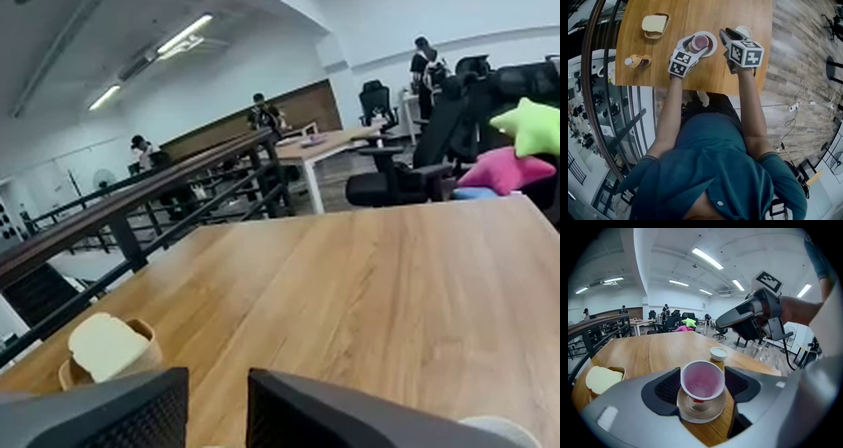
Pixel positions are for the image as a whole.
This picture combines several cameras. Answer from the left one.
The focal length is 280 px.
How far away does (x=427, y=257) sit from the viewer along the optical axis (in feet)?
1.60

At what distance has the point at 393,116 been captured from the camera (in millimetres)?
4646

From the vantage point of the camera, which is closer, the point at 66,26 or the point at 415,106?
the point at 66,26

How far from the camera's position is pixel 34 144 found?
447.8 cm

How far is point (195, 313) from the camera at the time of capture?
1.641 feet

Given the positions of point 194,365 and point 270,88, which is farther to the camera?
point 270,88

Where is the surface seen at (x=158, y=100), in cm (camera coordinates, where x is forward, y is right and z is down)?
(580.3, -272.3, -296.7)

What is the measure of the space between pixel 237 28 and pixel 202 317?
608.6cm

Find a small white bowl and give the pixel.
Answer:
[509, 432]

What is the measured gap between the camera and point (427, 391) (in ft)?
0.86

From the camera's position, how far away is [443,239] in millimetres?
525

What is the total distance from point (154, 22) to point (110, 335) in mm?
5423

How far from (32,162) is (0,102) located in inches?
57.85

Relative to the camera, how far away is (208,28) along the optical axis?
4743mm

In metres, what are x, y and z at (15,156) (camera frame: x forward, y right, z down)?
(4.168, -5.487, -1.549)

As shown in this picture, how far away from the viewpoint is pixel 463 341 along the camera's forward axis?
305 millimetres

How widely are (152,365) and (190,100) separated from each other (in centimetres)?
641.2

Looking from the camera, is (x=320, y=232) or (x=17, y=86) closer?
(x=320, y=232)
